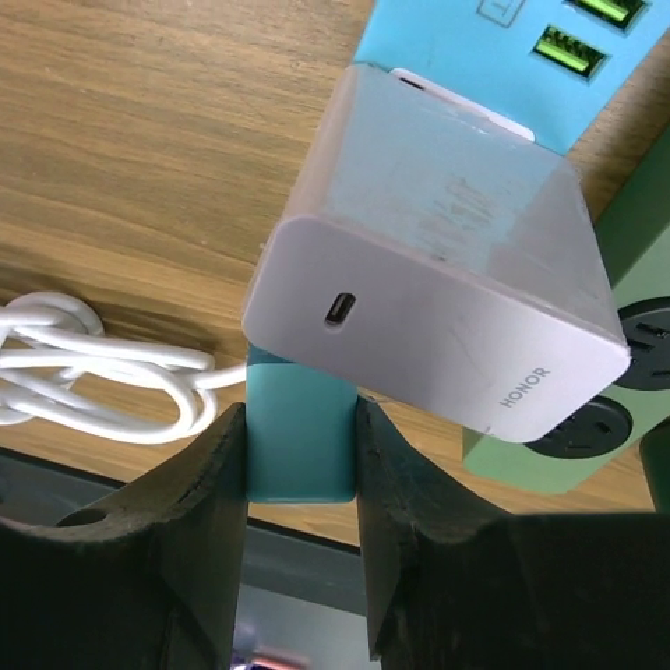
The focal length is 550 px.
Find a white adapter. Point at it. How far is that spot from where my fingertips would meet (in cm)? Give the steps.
Where the fingertips would meet: at (304, 410), depth ≈ 14.9 cm
White adapter: at (430, 272), depth ≈ 7.8 cm
Forward = object depth − fingertip depth = 7.8 − 14.9 = -7.1 cm
Right of the fingertips ≈ 2.0 cm
Down from the fingertips ≈ -2.9 cm
Total distance = √(forward² + right² + down²) = √((-7.1)² + 2.0² + (-2.9)²) = 7.9 cm
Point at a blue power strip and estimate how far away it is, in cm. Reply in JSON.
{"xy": [471, 48], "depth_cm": 10.7}
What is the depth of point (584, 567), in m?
0.032
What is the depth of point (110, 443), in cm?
33.1
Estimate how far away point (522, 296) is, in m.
0.079
